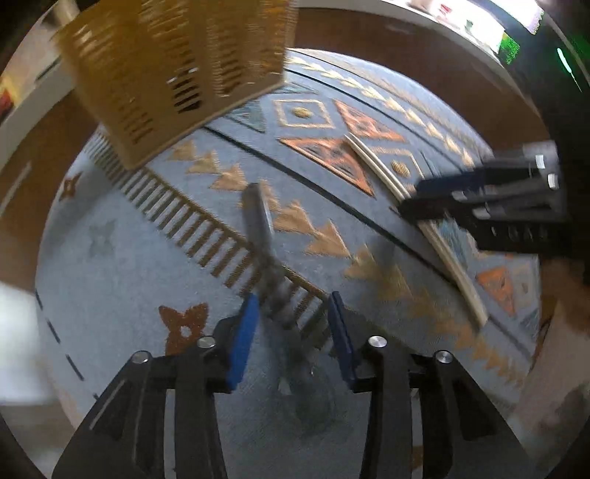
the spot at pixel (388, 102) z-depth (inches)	8.2
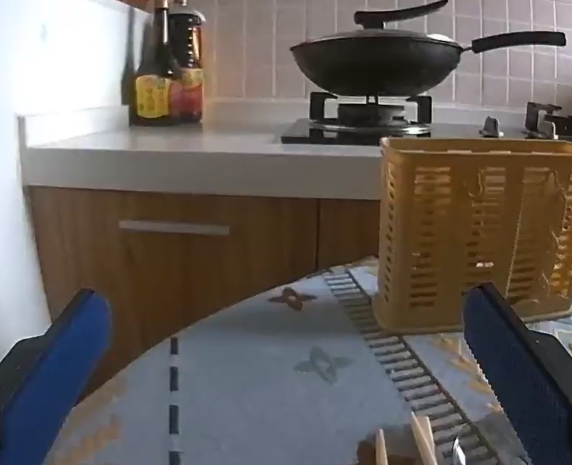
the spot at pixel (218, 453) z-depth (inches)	8.8
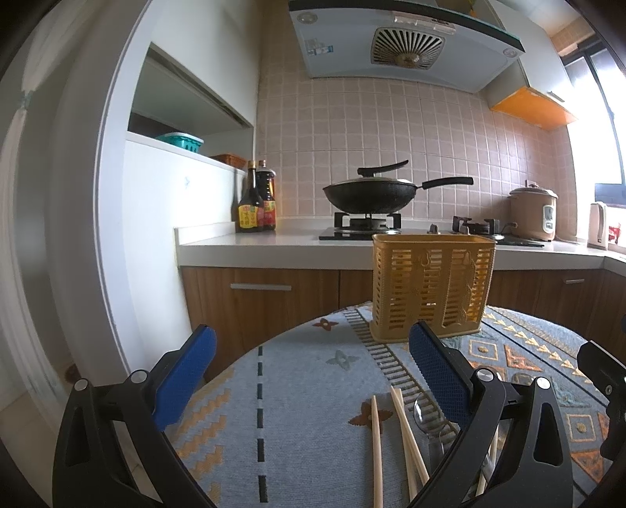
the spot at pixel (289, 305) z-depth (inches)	21.0
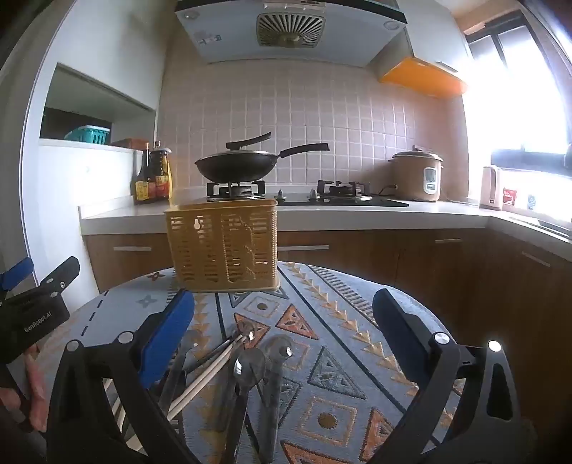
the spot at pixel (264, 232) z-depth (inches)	13.3
